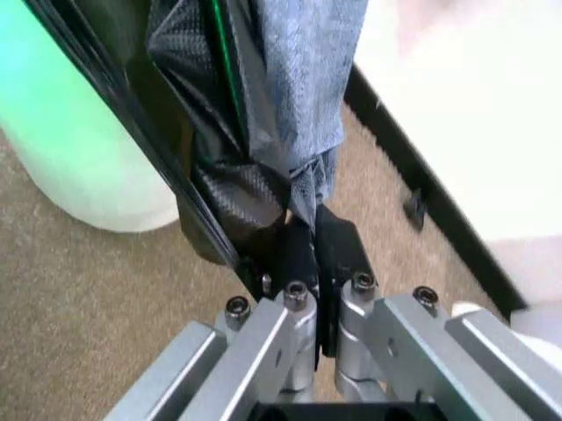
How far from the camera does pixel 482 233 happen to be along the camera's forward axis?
21.01 inches

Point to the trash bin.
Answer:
[79, 149]

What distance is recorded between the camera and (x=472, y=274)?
582 mm

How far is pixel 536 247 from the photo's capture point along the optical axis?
493mm

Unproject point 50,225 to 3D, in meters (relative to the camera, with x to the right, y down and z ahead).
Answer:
(-0.215, 0.009, 0.267)

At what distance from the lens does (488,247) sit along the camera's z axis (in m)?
0.540

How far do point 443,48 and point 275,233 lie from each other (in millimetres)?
438

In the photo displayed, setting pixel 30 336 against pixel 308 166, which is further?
pixel 30 336

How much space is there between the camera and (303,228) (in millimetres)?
119

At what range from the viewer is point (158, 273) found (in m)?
0.305

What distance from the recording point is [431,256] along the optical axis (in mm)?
530

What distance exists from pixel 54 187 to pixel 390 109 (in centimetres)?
48.9

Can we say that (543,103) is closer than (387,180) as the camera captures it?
Yes

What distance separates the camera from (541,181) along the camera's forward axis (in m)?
0.439

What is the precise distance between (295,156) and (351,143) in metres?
0.426

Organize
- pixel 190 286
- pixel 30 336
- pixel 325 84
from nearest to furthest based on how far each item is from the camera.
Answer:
1. pixel 325 84
2. pixel 30 336
3. pixel 190 286

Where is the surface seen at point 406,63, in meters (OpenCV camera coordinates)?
(0.208, -0.182, 0.458)

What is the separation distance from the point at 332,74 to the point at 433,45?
1.373 feet
